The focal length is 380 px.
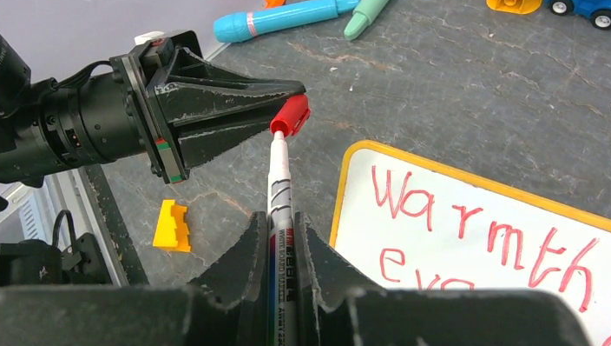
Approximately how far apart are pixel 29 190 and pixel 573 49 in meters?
0.833

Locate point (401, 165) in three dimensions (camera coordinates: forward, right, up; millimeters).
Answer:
(271, 68, 5)

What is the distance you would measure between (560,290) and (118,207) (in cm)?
55.0

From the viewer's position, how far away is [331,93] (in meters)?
0.525

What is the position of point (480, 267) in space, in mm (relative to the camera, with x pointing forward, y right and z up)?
(264, 121, -65)

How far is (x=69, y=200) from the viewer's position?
23.28 inches

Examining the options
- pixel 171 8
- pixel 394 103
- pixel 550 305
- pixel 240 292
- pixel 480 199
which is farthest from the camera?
pixel 171 8

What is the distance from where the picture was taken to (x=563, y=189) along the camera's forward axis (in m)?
0.390

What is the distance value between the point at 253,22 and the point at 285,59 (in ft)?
0.259

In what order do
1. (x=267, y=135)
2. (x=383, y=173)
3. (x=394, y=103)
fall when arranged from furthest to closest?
(x=267, y=135)
(x=394, y=103)
(x=383, y=173)

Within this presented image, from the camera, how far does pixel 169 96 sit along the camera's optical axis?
201 millimetres

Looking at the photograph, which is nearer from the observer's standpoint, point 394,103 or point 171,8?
point 394,103

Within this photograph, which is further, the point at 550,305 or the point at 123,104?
the point at 123,104

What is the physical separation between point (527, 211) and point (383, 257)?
0.113 m

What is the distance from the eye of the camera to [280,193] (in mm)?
154

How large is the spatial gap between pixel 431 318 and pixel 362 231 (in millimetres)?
284

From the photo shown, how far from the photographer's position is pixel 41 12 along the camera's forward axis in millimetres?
509

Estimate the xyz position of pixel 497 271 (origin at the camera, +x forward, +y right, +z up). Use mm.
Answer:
(259, 130, -67)

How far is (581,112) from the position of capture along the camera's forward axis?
41.5 cm

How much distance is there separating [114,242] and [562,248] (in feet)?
1.770

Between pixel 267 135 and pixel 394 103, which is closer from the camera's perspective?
pixel 394 103

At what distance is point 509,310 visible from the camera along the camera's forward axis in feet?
0.107

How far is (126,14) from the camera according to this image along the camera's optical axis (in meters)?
0.576
